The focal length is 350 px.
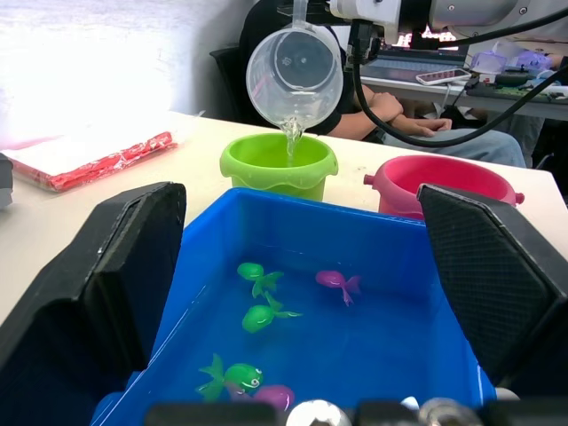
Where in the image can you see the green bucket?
(278, 166)

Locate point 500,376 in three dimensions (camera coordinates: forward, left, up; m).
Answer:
(0.065, -0.042, -0.032)

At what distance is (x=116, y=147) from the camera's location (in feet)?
1.869

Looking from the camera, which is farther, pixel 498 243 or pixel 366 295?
pixel 366 295

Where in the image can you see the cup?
(295, 72)

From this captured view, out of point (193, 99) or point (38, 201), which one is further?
point (193, 99)

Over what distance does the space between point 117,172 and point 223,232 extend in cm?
33.9

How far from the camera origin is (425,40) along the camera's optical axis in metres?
0.306

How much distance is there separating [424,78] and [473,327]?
48.65 inches

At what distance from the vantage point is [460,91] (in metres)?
1.041

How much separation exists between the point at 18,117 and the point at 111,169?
0.223m

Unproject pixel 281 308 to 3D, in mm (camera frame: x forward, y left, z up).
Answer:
(287, 0, -81)

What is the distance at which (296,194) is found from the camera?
13.60 inches

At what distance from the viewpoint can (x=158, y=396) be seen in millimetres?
215

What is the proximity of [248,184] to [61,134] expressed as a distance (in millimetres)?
516

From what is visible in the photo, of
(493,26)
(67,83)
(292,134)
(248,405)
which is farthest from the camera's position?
(67,83)

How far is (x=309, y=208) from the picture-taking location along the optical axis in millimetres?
306

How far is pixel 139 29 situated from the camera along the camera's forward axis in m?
0.767

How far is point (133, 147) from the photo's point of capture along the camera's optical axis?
22.43 inches
